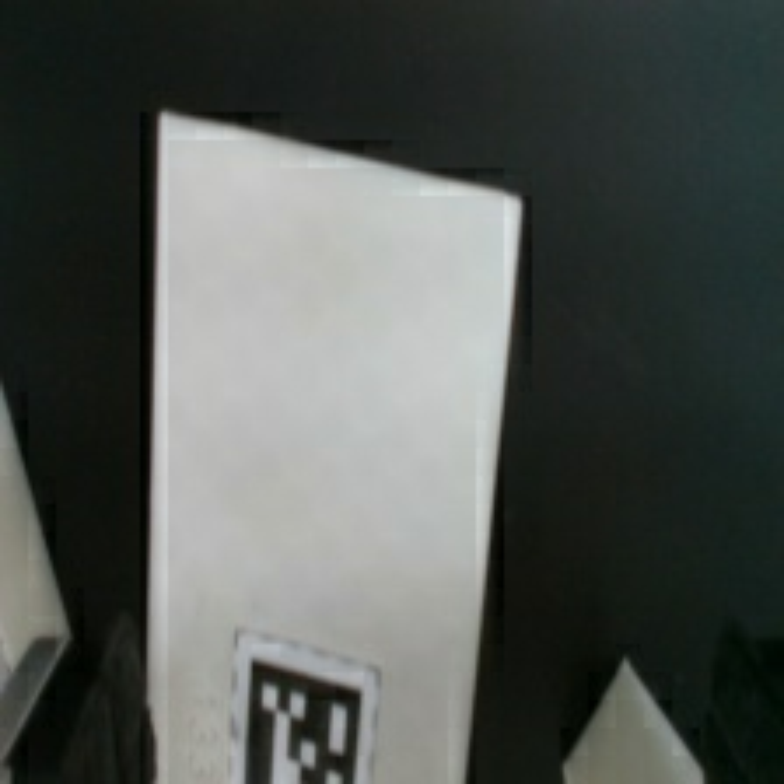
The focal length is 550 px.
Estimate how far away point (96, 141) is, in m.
0.122
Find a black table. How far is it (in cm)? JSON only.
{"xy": [649, 351], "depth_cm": 11.6}
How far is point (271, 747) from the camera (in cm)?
10.0
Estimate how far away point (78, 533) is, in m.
0.132
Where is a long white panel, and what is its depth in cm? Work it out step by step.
Position in the image: (334, 421)
Endpoints: (150, 447), (493, 453)
Size in the image = √((493 − 150)² + (453 − 447)²) = 343 px
Actual size ≈ 6.0 cm
Depth = focal length × actual size / size in the image = 550 × 6.0 / 343 = 9.6 cm
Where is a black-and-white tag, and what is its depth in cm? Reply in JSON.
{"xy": [309, 719], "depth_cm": 9.9}
